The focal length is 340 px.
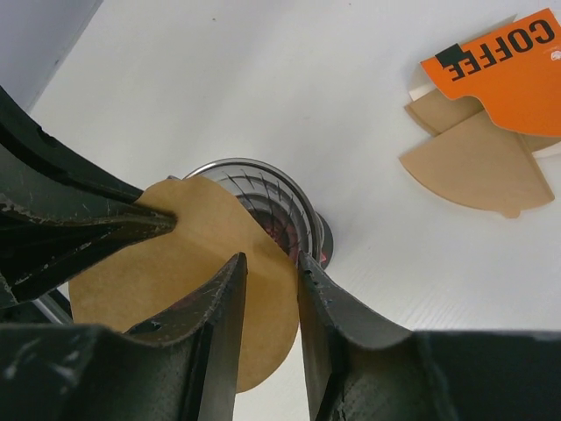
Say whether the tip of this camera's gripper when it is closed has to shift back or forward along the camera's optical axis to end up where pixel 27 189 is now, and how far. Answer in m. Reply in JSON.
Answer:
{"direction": "back", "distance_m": 0.047}

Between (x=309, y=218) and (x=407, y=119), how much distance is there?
25.6cm

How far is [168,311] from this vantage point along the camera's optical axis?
0.276ft

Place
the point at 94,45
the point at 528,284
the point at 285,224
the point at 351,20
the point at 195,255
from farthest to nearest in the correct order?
the point at 94,45 > the point at 351,20 > the point at 528,284 > the point at 285,224 > the point at 195,255

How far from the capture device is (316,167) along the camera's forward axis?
1.336 feet

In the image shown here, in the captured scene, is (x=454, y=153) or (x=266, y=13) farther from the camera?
(x=266, y=13)

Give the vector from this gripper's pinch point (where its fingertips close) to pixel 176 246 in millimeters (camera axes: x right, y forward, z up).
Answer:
(-52, 36, 3)

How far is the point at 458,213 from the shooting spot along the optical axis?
1.207ft

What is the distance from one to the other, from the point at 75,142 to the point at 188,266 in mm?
411

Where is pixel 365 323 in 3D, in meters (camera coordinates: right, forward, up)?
(0.019, 0.077, -0.025)

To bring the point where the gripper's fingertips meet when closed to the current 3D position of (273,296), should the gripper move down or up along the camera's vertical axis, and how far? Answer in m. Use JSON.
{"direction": "down", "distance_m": 0.021}

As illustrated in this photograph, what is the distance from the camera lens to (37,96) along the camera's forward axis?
1.683 feet

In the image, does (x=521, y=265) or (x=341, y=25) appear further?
(x=341, y=25)

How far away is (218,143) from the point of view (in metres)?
0.438

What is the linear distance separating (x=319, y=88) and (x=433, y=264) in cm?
24.3

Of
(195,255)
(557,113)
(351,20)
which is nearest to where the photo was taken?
(195,255)

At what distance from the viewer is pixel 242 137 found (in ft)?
1.416

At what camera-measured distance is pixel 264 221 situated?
0.252 meters

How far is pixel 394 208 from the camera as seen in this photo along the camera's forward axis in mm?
383

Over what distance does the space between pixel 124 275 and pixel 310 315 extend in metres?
0.127

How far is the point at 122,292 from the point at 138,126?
0.346 meters

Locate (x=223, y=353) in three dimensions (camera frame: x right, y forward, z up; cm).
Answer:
(-1.3, 7.8, -3.2)

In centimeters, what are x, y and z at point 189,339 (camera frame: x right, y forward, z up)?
(-1.6, 6.2, -2.3)

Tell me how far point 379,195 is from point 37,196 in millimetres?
339

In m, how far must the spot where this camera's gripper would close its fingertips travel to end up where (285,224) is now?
0.087

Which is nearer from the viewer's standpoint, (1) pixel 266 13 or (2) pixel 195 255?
(2) pixel 195 255

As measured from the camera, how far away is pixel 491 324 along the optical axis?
0.351m
